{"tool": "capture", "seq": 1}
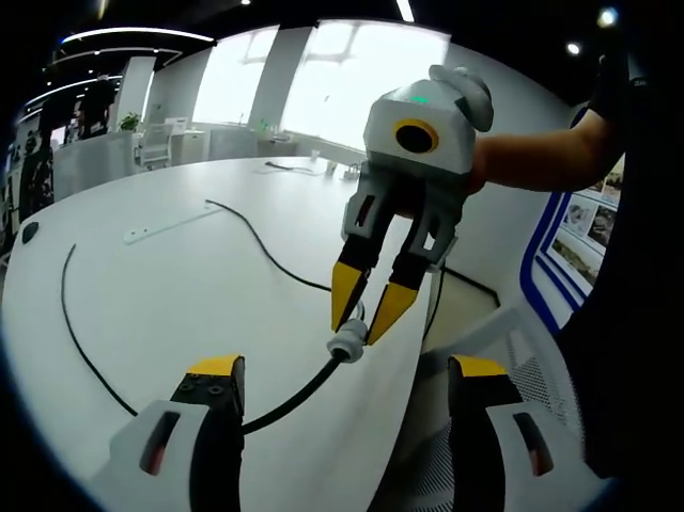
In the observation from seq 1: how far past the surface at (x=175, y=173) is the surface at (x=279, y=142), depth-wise 174.3 centimeters
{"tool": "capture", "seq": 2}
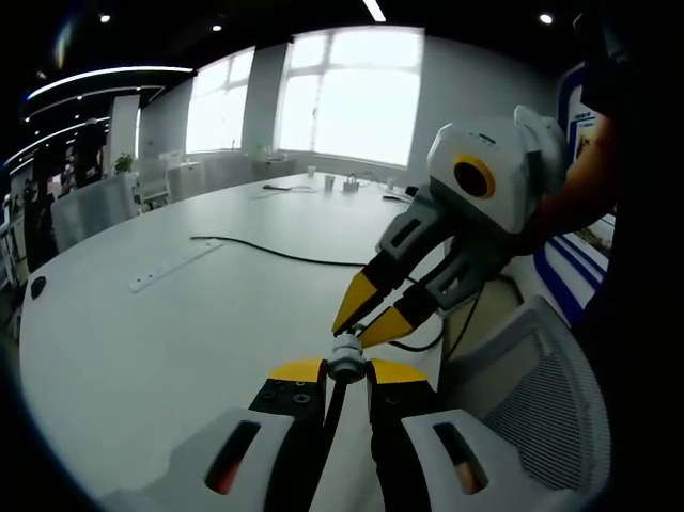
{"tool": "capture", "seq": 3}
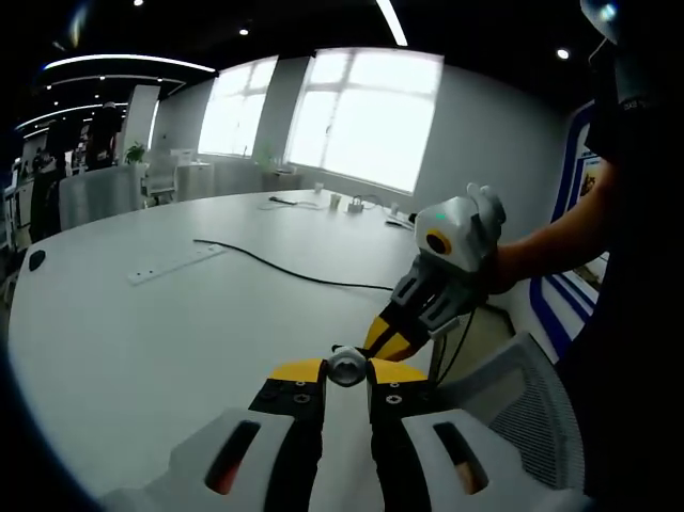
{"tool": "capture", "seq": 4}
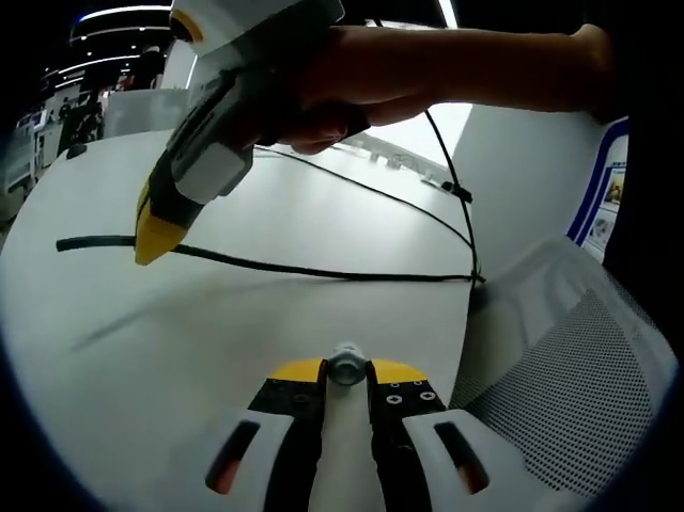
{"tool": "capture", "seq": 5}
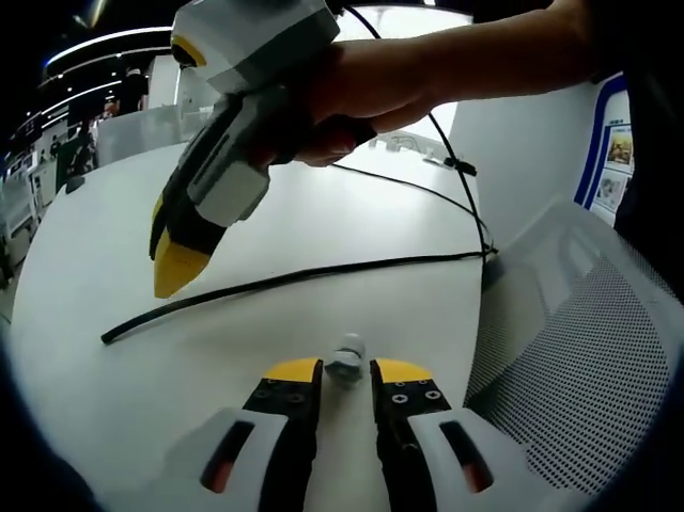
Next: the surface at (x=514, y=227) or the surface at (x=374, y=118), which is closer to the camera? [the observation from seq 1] The surface at (x=374, y=118)
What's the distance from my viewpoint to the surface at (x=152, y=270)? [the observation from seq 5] 15.8 centimeters
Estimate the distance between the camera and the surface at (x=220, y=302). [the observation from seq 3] 38.7 centimeters
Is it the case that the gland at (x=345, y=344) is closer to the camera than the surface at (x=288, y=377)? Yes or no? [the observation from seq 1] Yes
